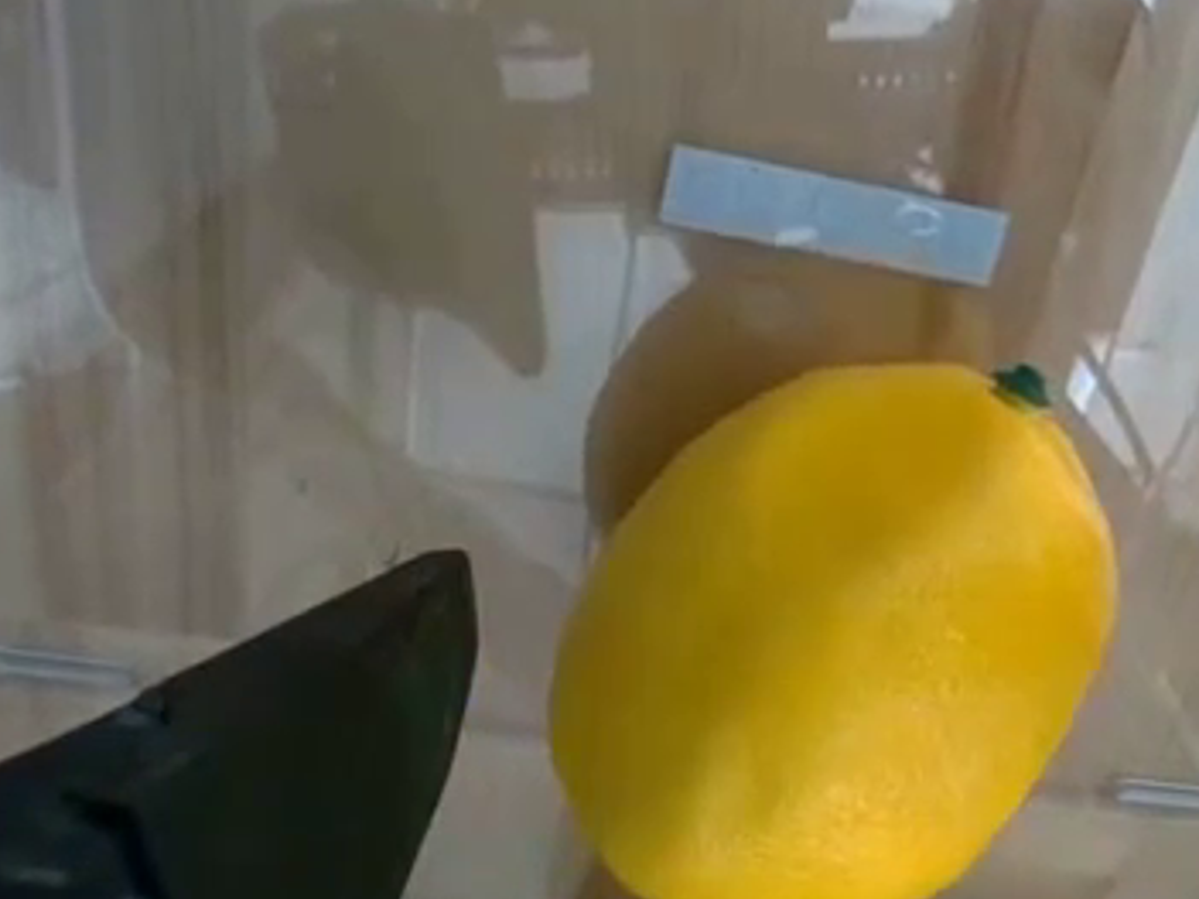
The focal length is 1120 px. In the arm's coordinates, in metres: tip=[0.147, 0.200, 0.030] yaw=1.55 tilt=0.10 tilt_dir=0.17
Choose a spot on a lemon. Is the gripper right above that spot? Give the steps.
Lemon: pixel (835, 644)
Where the gripper would land: (877, 604)
Offset right in the picture ≈ -0.005 m
Offset up in the picture ≈ 0.005 m (as if seen from straight overhead; perspective puts the point's pixel below the landing spot)
Picture right, in the arm's axes = (cos(yaw), sin(yaw)) = (cos(1.55), sin(1.55)) = (0.021, 1.000)
Picture up, in the arm's axes = (-sin(yaw), cos(yaw)) = (-1.000, 0.021)
Move = offset right × picture right + offset up × picture up = -0.005 × (0.021, 1.000) + 0.005 × (-1.000, 0.021) = (-0.005, -0.005) m
New position = tip + move = (0.147, 0.200) + (-0.005, -0.005) = (0.142, 0.195) m
Distance to move = √((-0.005)² + (-0.005)²) = 0.007 m
Lined up (within 0.02 m)? 0.007 < 0.02, so yes
